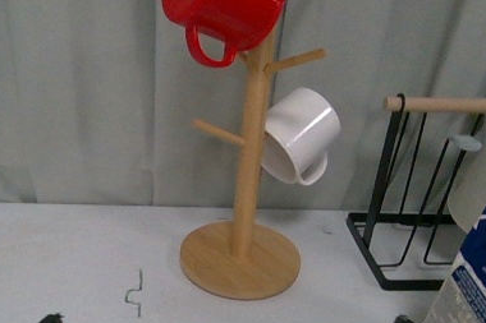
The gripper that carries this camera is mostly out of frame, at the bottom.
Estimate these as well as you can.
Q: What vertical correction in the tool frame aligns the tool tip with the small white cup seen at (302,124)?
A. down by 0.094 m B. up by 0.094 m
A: A.
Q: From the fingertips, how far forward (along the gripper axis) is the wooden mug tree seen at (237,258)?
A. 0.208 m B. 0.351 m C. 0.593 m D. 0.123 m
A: B.
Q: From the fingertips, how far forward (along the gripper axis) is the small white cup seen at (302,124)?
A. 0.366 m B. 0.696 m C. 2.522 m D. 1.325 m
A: A.
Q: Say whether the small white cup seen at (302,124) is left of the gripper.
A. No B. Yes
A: A.
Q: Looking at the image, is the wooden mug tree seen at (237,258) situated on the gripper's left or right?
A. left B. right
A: B.
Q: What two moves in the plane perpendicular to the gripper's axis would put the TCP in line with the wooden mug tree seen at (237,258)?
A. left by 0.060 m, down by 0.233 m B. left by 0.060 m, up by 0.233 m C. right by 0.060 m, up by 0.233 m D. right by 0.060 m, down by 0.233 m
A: D.
